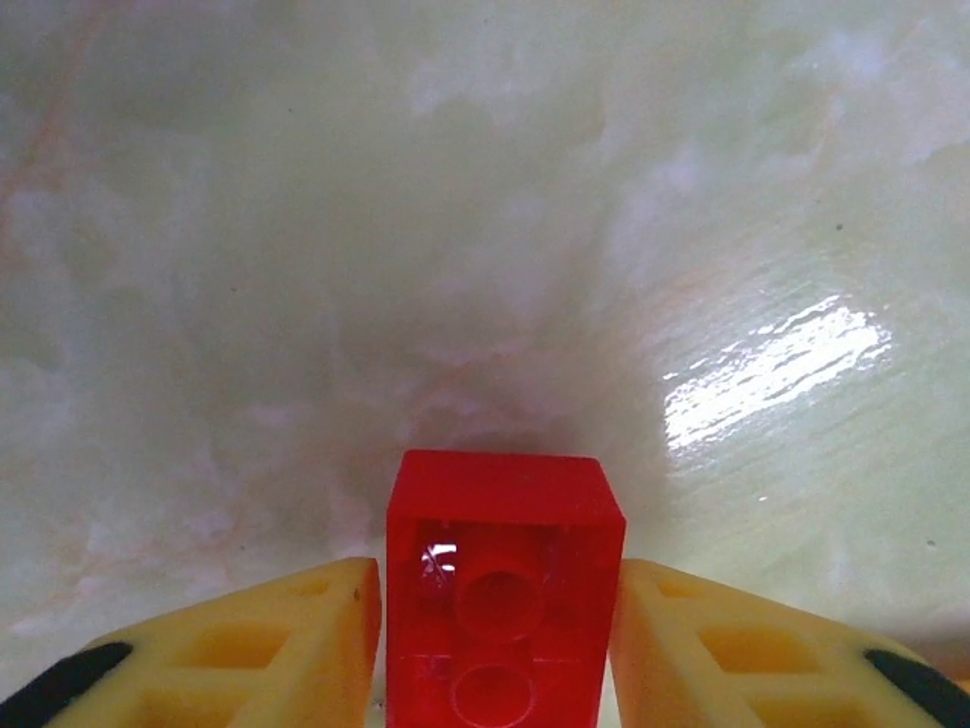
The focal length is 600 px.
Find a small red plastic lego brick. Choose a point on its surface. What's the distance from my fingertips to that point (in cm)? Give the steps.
Where the fingertips would meet: pixel (491, 549), depth ≈ 9.5 cm
Small red plastic lego brick: pixel (506, 542), depth ≈ 8.2 cm
Forward = object depth − fingertip depth = 8.2 − 9.5 = -1.3 cm
Right of the fingertips ≈ 0.2 cm
Down from the fingertips ≈ -0.5 cm
Distance = √(forward² + right² + down²) = √((-1.3)² + 0.2² + (-0.5)²) = 1.4 cm
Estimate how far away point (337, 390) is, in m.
0.10
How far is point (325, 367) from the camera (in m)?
0.10
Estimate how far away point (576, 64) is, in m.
0.09
